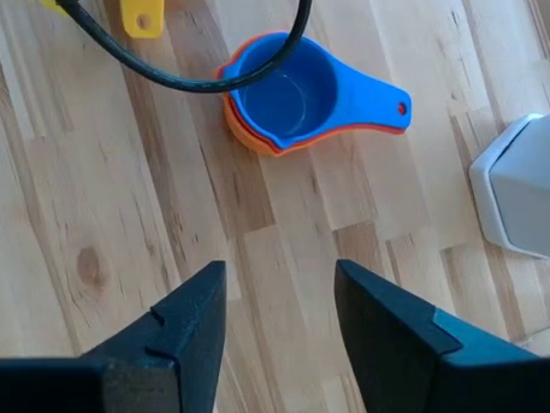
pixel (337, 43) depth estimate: 345 millimetres.
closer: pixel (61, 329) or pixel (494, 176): Pixel (61, 329).
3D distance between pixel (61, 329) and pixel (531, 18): 496 millimetres.
